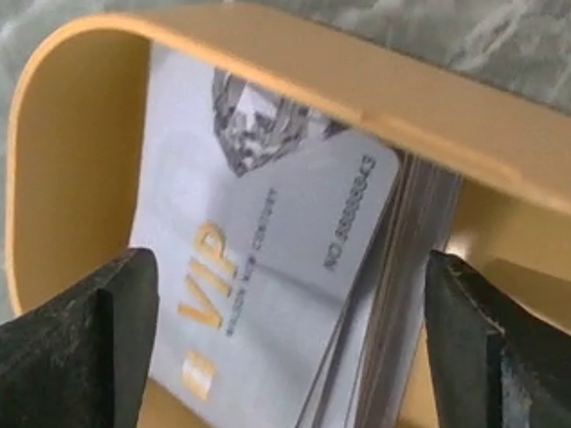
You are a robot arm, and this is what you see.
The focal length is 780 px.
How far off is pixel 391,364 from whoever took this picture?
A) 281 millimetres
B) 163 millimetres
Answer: B)
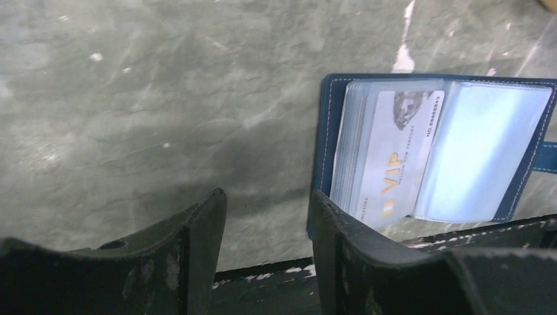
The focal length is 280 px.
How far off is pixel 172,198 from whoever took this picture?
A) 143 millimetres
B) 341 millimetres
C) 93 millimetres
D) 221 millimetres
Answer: A)
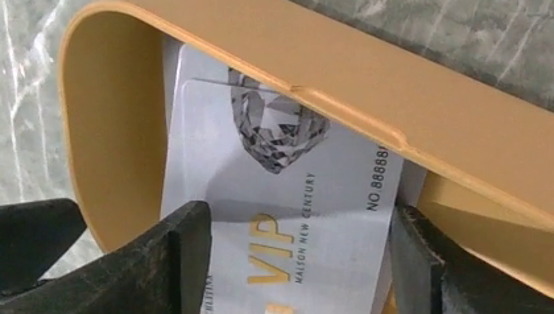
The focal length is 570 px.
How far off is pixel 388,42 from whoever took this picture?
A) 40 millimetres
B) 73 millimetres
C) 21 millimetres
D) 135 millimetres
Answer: D)
